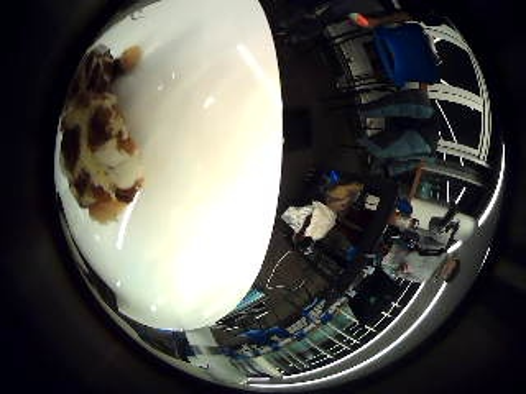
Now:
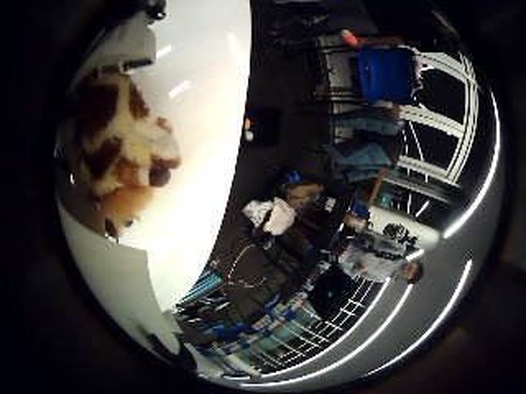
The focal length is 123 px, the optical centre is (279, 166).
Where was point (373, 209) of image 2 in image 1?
[414, 202]
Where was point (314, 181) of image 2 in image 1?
[354, 180]
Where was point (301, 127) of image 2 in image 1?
[331, 123]
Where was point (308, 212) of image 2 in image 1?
[348, 213]
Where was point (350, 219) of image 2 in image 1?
[396, 217]
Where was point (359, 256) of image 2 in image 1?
[403, 257]
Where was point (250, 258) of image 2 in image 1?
[290, 263]
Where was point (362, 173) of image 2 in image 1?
[402, 164]
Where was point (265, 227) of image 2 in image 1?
[305, 232]
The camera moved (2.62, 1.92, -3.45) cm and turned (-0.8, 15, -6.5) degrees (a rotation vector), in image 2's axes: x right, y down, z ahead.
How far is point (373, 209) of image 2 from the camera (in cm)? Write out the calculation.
Match in image 1: (414, 202)
Lens distortion: too large to triangulate
Depth by eye ~ 244.0 cm
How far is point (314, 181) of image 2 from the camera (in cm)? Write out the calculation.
Match in image 1: (354, 180)
Lens distortion: too large to triangulate
Depth by eye ~ 100.8 cm
